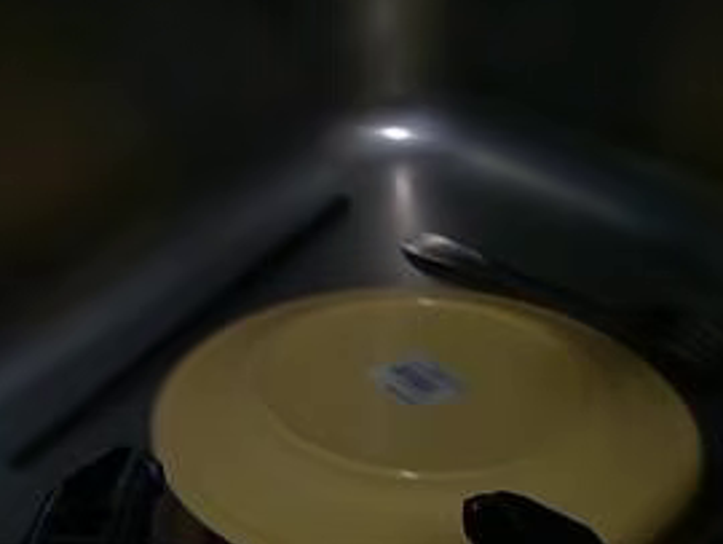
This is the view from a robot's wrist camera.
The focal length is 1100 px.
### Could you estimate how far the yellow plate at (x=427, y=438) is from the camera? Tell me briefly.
Maybe 40.3 centimetres.

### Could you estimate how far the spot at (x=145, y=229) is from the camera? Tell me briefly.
Maybe 50.8 centimetres.

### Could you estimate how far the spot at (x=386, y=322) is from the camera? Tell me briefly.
Maybe 45.8 centimetres.

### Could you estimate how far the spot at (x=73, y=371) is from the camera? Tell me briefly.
Maybe 48.2 centimetres.

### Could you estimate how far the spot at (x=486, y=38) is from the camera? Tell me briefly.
Maybe 52.6 centimetres.

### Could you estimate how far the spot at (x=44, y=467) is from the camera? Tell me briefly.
Maybe 44.7 centimetres.

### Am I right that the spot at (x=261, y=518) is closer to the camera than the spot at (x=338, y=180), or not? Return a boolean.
true

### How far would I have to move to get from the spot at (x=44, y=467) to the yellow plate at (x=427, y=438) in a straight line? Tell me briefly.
~16.6 centimetres

